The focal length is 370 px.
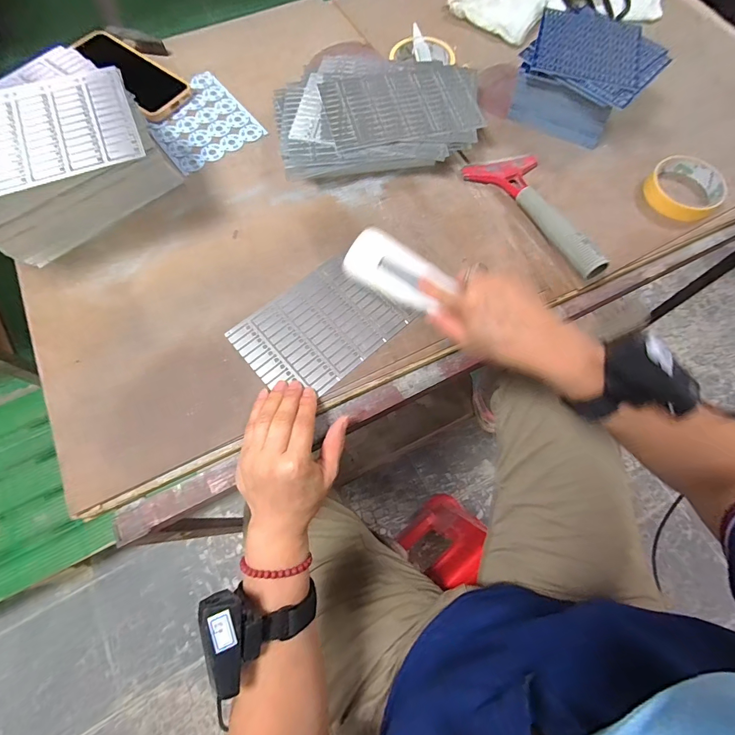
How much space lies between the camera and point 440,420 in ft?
2.944

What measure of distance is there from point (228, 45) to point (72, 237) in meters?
0.400

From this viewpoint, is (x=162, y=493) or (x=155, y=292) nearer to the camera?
(x=162, y=493)

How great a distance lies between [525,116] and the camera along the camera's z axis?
50.9 cm

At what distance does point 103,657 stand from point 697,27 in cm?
174.8

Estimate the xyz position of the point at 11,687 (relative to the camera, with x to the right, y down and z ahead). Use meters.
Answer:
(-0.891, 0.801, 0.963)

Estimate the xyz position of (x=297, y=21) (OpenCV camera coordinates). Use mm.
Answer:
(-113, -559, 605)

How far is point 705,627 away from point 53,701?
1.387 metres

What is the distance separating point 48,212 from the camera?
0.406m

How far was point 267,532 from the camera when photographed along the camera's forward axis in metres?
0.339

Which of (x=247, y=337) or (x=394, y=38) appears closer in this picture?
(x=247, y=337)

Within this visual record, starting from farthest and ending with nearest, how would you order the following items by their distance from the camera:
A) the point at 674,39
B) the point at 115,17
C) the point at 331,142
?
the point at 115,17
the point at 674,39
the point at 331,142

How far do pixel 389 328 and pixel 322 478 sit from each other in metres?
0.169

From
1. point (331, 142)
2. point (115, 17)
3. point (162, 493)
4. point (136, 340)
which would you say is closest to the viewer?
point (162, 493)

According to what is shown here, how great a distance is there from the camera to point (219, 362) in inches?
15.39

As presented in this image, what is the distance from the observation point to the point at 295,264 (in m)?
0.435

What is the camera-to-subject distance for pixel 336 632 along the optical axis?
471 millimetres

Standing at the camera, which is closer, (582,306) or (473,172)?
(582,306)

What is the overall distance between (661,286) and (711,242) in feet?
3.367

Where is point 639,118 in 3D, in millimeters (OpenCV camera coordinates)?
(389, -356, 526)

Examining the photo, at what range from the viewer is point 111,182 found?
1.389ft

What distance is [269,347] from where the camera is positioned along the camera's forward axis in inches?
15.62

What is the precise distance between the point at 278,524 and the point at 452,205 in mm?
412
